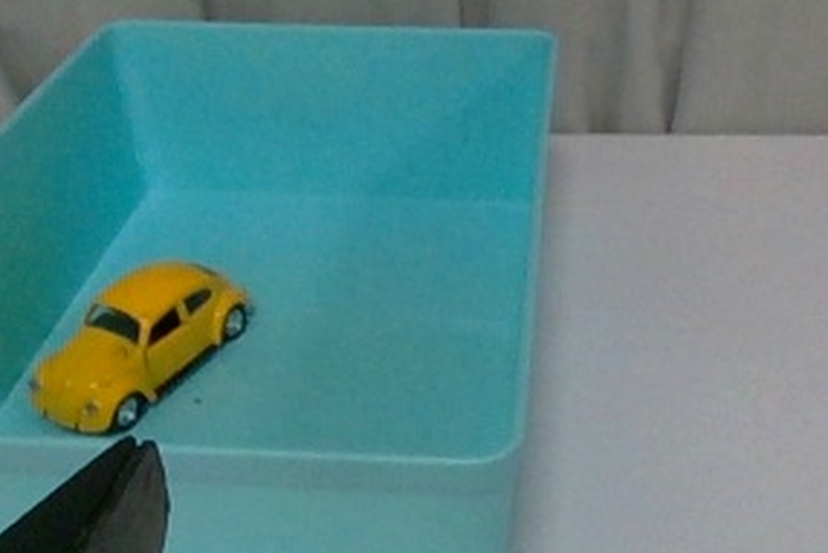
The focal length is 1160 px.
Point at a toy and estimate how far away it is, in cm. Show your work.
Pixel: (163, 317)
Opposite edges: (49, 417), (218, 272)
Apparent span = √((218 - 49)² + (417 - 272)²) = 223 px
True span ≈ 8.9 cm
Depth = focal length × true span / apparent span = 1160 × 8.9 / 223 = 46.3 cm
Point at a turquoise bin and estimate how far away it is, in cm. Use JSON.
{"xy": [354, 172], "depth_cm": 61.9}
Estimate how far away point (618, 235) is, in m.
0.616
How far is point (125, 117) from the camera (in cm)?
60.1
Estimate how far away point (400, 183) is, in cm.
62.0
